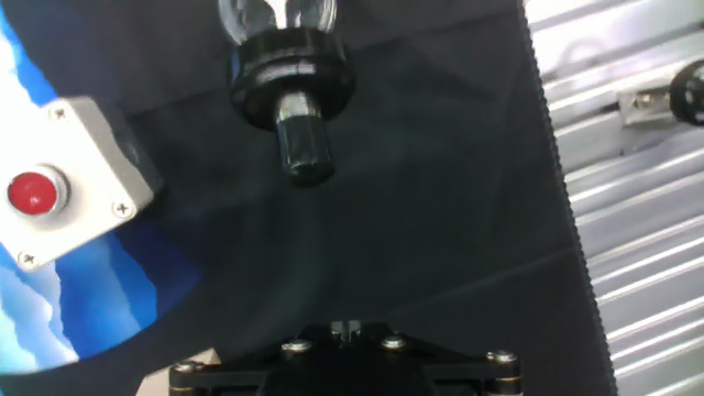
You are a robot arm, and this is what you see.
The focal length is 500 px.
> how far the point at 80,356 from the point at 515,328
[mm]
Estimated: 354 mm.
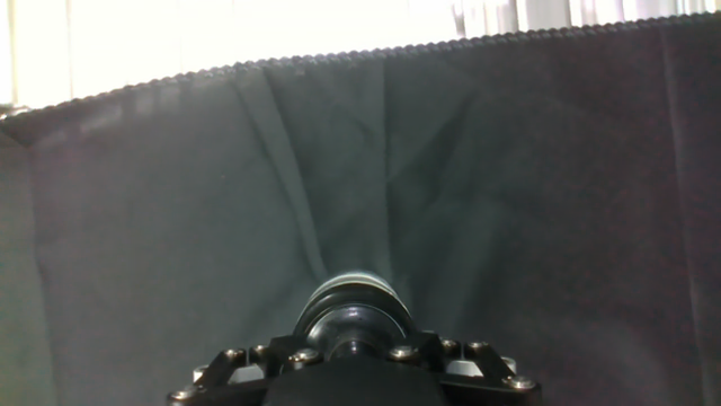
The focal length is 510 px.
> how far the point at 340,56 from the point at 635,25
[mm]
Estimated: 213 mm.
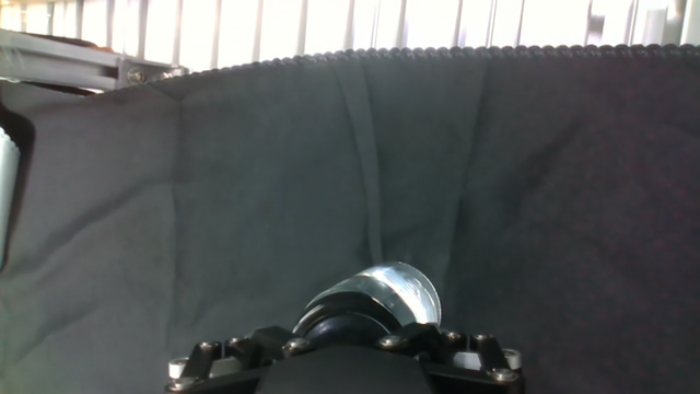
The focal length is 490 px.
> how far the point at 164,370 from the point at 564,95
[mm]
Estimated: 388 mm.
